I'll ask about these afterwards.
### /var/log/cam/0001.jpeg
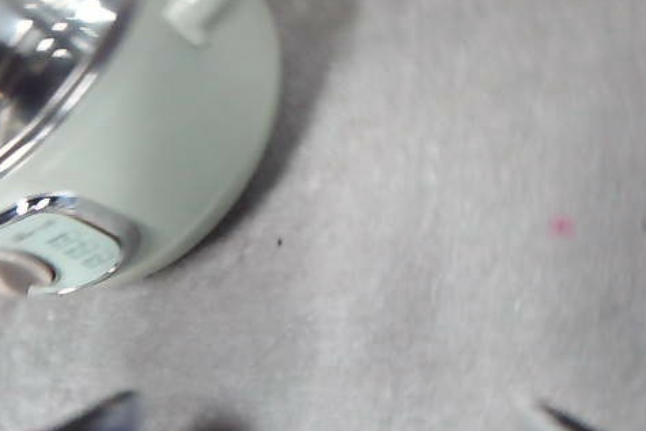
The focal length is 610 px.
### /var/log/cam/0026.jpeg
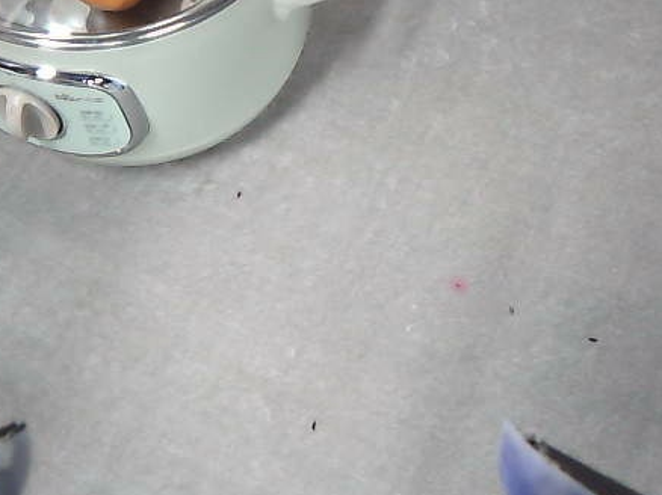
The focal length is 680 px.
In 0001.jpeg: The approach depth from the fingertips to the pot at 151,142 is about 0.20 metres.
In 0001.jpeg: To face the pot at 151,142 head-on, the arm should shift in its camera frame up.
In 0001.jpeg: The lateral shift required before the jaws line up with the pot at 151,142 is 0.09 metres left.
